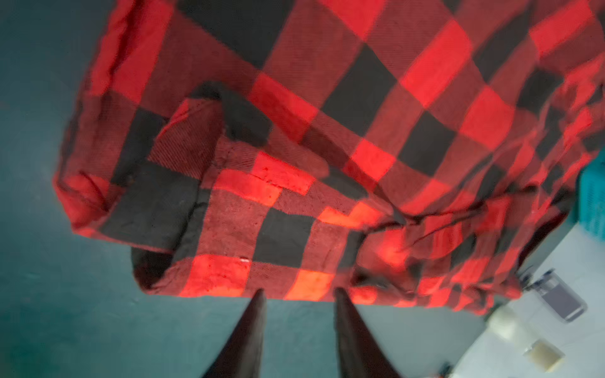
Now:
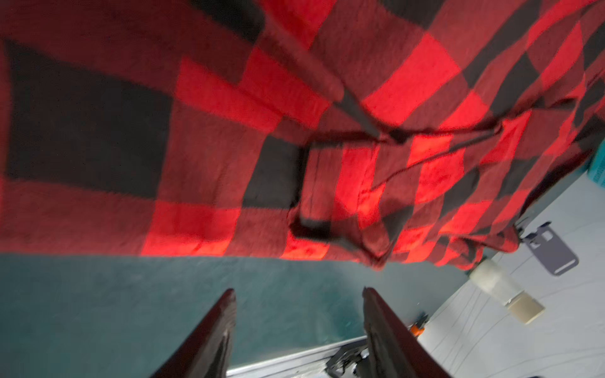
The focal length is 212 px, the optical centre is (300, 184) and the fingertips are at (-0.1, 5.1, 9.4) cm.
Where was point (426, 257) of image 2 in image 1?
[445, 302]
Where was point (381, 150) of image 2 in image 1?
[406, 229]
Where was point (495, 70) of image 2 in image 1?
[475, 176]
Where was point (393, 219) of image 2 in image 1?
[415, 270]
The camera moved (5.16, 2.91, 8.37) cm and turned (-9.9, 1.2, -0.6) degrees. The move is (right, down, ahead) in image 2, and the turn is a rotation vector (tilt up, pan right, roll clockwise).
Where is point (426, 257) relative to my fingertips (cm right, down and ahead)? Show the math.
Match in image 1: (445, 302)
Lens distortion: small
Corrected for the turn = (445, 302) rotated by (9.9, -1.2, 0.6) degrees = (427, 258)
Disparity in x = 427 - 426 = 1 px, too small to triangulate
Depth ≈ 24.0 cm
Right of the camera ≈ 14.3 cm
Down from the camera ≈ 7.7 cm
From the fingertips = (right, down, depth) - fingertips = (14.3, 7.7, 24.0) - (-0.1, 5.1, 9.4) = (14.4, 2.6, 14.6) cm
Between the fingers? no
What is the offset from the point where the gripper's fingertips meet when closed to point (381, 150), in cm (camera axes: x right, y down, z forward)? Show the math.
Match in image 1: (406, 229)
Lens distortion: small, but non-square pixels can throw off triangulation
Depth ≈ 11.5 cm
Right of the camera = (x - centre x) · depth / focal length = (381 - 300) · 11.5 / 212 = 4.4 cm
Down from the camera = (y - centre y) · depth / focal length = (150 - 184) · 11.5 / 212 = -1.8 cm
From the fingertips = (right, down, depth) - fingertips = (4.4, -1.8, 11.5) - (-0.1, 5.1, 9.4) = (4.5, -6.9, 2.1) cm
Between the fingers? no
